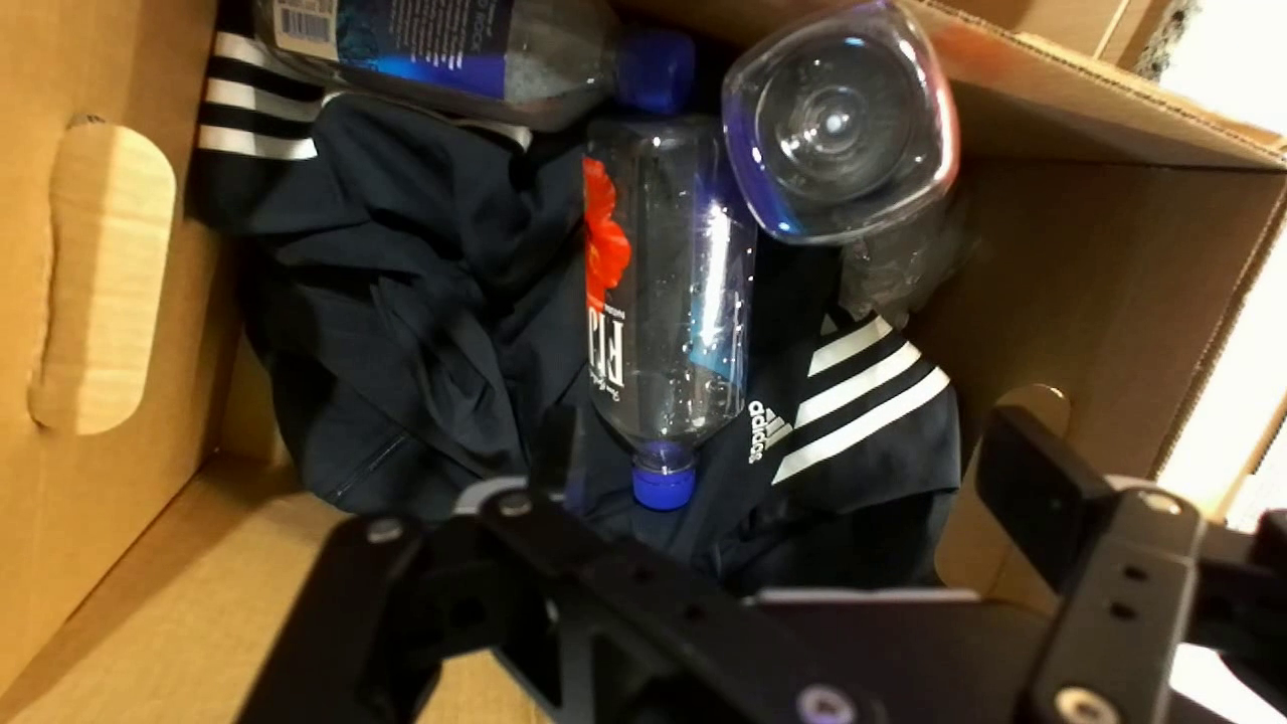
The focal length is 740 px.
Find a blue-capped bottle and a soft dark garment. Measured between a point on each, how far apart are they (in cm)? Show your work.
Blue-capped bottle: at (668, 219), depth ~ 28.7 cm
Soft dark garment: at (399, 219), depth ~ 32.5 cm
Offset across the image ~ 11.8 cm
Depth offset = 32.5 - 28.7 = 3.8 cm
Total distance = sqrt(offset across the image**2 + depth offset**2) = sqrt(11.8**2 + 3.8**2) = 12.4 cm
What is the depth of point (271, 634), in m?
0.331
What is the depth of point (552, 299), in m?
0.341
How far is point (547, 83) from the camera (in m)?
0.277
